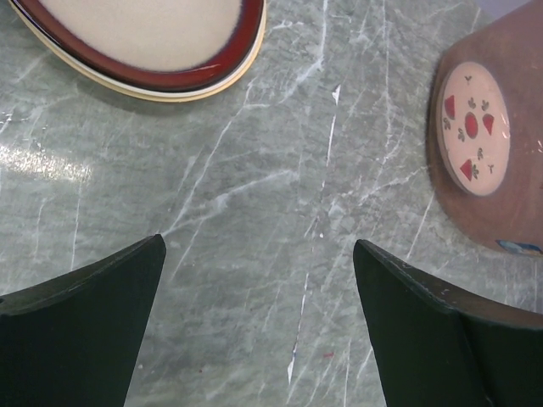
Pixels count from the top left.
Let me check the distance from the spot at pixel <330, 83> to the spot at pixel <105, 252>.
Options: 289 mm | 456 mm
289 mm
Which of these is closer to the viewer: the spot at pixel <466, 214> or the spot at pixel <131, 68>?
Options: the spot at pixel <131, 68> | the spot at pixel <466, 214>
the spot at pixel <131, 68>
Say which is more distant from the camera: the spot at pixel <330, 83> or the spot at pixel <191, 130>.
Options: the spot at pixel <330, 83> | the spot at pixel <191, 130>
the spot at pixel <330, 83>
